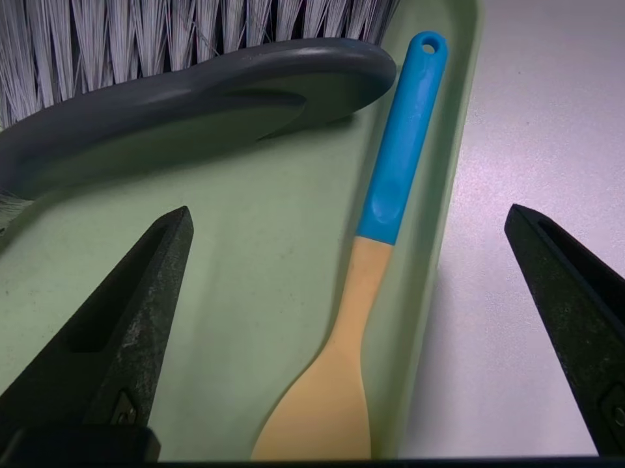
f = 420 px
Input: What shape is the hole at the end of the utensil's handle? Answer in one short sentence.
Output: The hole is a small oval.
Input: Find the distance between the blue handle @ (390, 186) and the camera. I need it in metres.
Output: 0.152
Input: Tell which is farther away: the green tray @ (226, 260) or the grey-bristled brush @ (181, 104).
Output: green tray
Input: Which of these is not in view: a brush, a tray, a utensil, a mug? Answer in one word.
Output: Mug
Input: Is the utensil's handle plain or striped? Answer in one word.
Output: Plain
